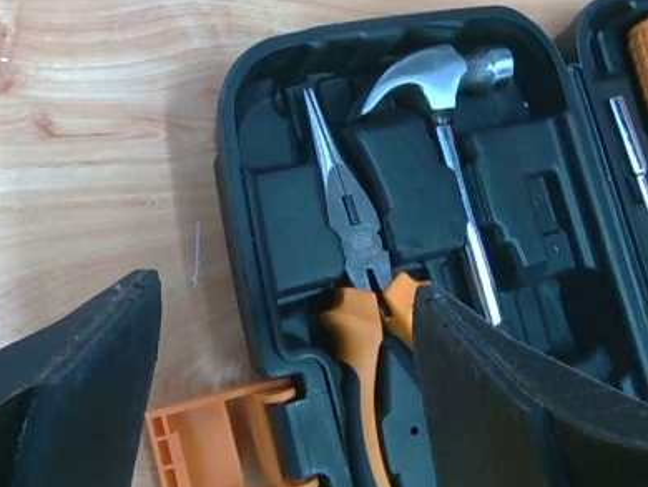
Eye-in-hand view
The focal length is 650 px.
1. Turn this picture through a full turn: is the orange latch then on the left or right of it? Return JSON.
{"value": "left"}
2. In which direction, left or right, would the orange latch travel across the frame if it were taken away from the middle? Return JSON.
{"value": "left"}
